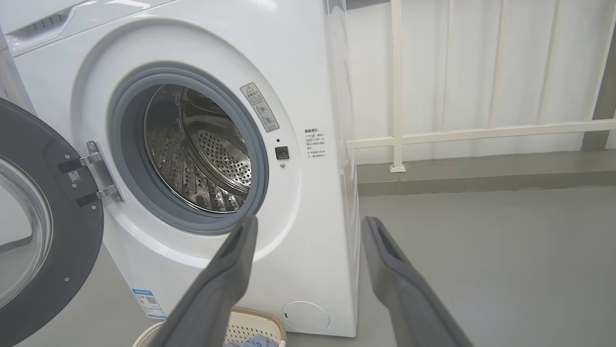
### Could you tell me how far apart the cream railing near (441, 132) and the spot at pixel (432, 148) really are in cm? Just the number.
12.8

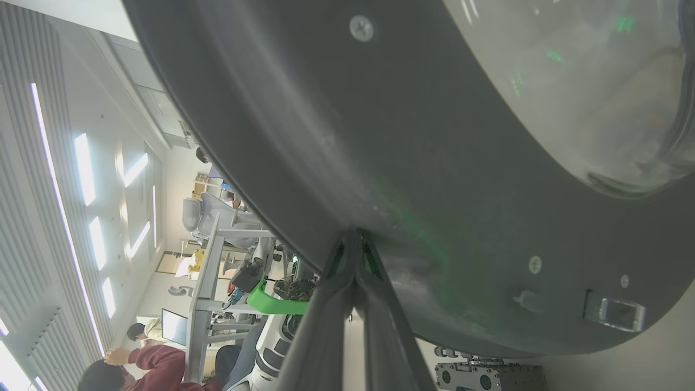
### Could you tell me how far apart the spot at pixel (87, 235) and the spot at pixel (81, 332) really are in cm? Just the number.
127.2

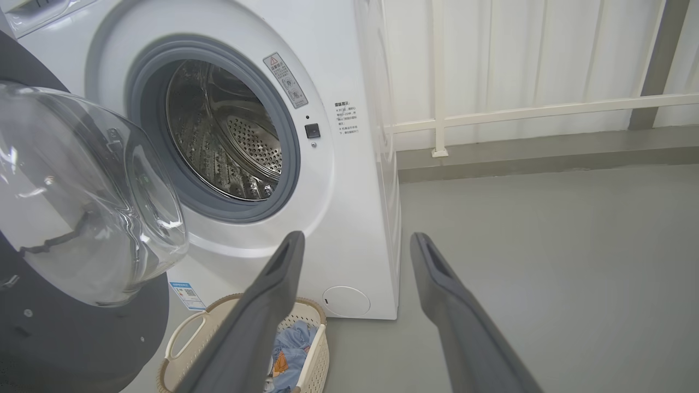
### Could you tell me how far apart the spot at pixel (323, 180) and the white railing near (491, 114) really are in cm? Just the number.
105.4

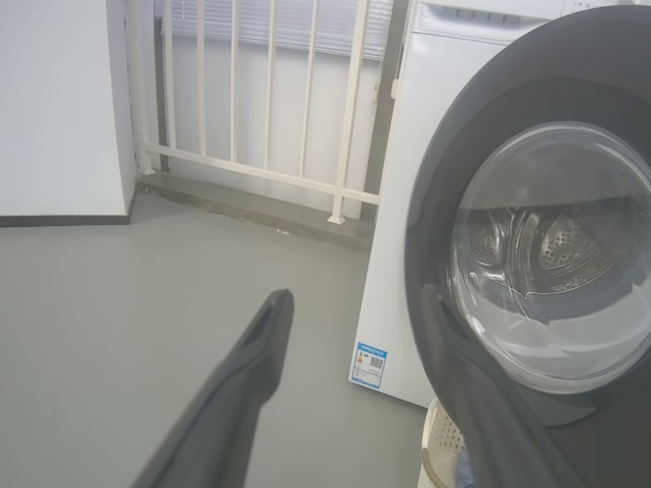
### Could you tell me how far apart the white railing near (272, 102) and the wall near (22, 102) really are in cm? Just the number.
91.0

